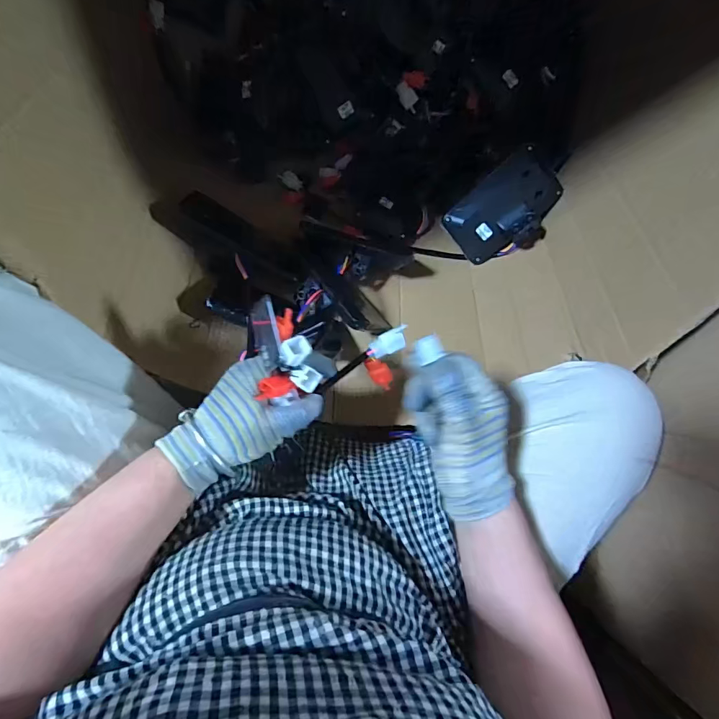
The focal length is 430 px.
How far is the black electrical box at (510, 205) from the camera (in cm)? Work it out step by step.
Opposite edges: (464, 256), (554, 172)
True size ≈ 18.1 cm
Size in pixels = √((554 - 464)² + (256 - 172)²) = 123 px
Depth = focal length · true size / size in pixels = 430 · 18.1 / 123 = 63.3 cm
